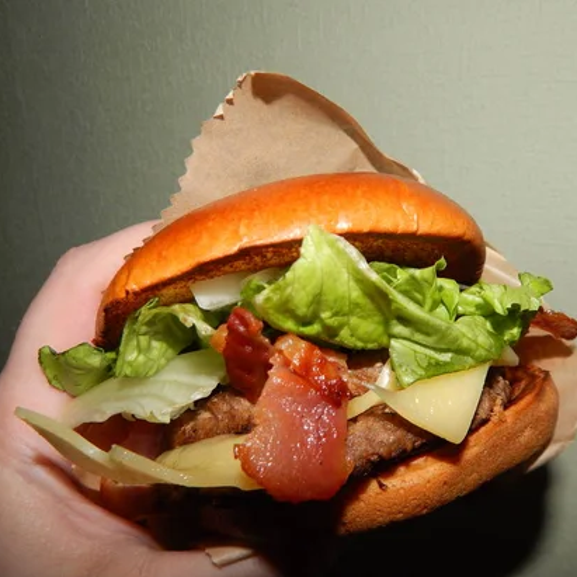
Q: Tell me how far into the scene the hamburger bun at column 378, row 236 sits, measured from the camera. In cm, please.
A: 15.7 centimetres
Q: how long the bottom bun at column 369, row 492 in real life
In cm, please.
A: 9.6 centimetres
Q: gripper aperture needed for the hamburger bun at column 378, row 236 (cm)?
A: 8.9 centimetres
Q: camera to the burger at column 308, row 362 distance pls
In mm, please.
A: 162 millimetres
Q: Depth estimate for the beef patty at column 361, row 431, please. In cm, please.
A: 16.5 centimetres
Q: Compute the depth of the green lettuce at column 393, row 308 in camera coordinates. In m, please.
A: 0.163 metres
